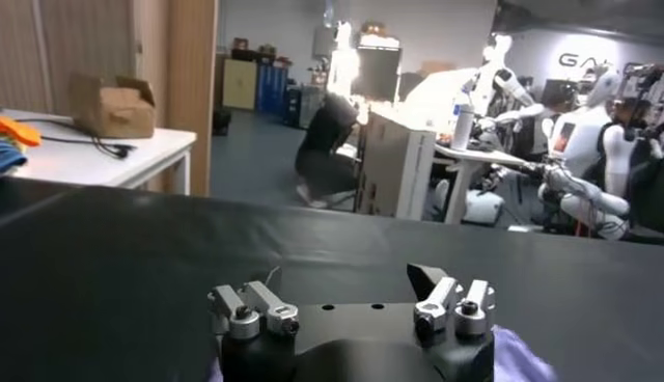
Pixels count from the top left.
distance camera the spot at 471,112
Roughly 142 centimetres.

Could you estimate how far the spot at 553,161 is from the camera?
Depth: 170 centimetres.

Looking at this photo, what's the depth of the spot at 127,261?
Somewhere near 40 centimetres.

